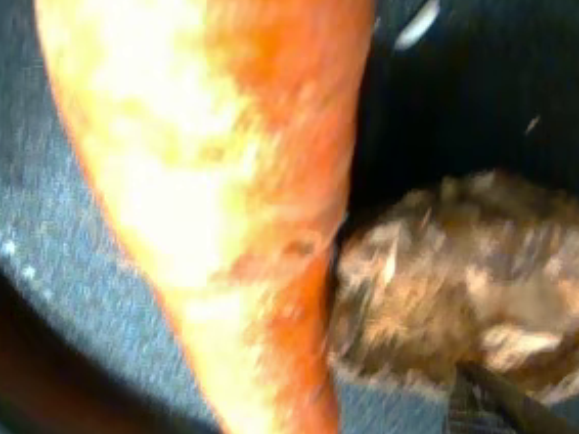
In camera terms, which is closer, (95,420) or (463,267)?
(463,267)

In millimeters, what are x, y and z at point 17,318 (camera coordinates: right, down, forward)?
(-48, 18, 113)

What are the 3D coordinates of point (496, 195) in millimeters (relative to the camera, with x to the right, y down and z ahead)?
(26, -3, 87)

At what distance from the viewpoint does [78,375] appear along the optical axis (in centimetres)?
12.6

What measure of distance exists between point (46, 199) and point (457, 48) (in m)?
0.063

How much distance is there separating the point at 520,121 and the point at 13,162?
0.239 feet

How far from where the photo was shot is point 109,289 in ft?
0.370

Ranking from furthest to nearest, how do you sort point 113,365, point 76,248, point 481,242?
point 113,365, point 76,248, point 481,242

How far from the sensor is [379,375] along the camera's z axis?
9.4 cm

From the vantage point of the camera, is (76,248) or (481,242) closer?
(481,242)

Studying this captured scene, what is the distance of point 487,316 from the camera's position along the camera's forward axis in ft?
0.298

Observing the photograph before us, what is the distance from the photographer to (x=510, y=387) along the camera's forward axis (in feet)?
0.289

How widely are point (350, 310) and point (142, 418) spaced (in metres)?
0.069

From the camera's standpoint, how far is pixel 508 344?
0.093 meters

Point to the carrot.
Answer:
[207, 103]

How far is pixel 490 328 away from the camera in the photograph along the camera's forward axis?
0.092 metres

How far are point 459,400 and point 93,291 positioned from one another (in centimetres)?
6.0

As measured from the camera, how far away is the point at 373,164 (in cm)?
9.8
